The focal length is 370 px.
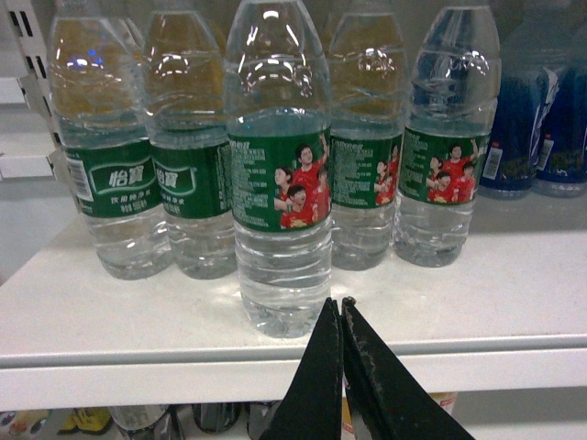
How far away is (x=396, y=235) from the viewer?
0.33m

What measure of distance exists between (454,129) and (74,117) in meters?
0.26

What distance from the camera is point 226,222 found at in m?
0.29

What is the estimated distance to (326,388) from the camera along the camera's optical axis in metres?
0.07

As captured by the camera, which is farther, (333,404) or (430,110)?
(430,110)

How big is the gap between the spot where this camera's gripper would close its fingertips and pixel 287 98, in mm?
115

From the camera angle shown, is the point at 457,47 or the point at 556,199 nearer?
the point at 457,47

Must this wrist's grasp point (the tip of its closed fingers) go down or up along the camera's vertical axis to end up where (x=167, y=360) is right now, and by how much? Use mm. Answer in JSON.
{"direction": "down", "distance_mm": 66}

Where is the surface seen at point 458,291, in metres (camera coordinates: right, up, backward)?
(0.126, -0.051, -0.292)

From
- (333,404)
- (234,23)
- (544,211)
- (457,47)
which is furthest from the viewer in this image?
(544,211)

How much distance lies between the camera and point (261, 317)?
24.8 centimetres

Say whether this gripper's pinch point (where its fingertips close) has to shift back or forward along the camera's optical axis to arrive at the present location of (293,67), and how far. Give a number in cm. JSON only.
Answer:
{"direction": "forward", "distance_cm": 7.6}

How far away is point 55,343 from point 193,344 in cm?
9.6

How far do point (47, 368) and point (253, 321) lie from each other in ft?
0.44

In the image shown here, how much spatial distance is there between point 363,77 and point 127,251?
225 millimetres

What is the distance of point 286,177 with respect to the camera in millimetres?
188

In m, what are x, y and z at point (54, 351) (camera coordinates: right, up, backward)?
(-0.165, -0.083, -0.245)

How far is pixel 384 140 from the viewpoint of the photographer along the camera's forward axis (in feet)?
0.85

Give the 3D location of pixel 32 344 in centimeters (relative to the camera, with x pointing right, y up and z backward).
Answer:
(-18.4, -8.0, -25.1)

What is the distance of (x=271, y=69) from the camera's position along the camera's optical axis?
175 millimetres

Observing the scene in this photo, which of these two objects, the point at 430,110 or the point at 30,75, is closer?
the point at 430,110

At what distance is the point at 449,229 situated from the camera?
30.1 centimetres

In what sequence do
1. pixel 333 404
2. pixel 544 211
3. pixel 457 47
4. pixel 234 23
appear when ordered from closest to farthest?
pixel 333 404 → pixel 234 23 → pixel 457 47 → pixel 544 211

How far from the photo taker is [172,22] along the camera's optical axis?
0.742 feet

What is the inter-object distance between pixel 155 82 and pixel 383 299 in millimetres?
225

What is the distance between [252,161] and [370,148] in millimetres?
105

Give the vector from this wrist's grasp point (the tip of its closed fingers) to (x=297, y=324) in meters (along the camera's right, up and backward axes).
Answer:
(-0.011, -0.042, -0.148)
